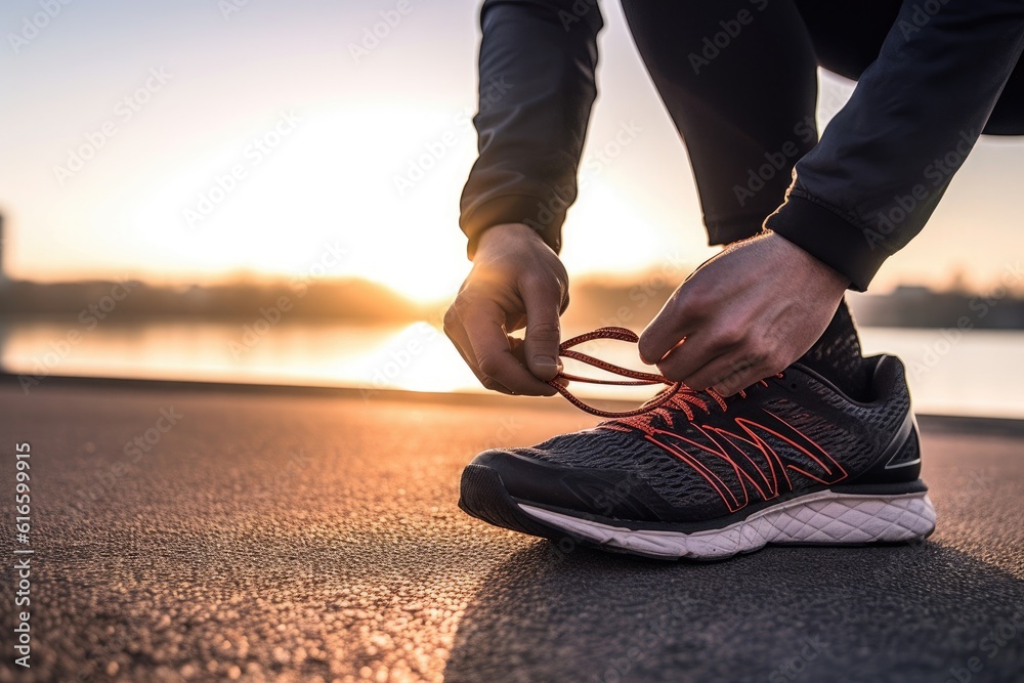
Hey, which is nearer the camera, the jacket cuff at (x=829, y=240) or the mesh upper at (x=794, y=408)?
the jacket cuff

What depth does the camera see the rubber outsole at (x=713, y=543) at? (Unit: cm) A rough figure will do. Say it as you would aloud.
sixty centimetres

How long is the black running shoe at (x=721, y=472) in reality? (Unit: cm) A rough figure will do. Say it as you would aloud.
thirty centimetres

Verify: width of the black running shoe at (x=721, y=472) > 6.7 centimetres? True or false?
true

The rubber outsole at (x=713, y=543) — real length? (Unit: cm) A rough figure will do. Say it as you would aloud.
thirty centimetres

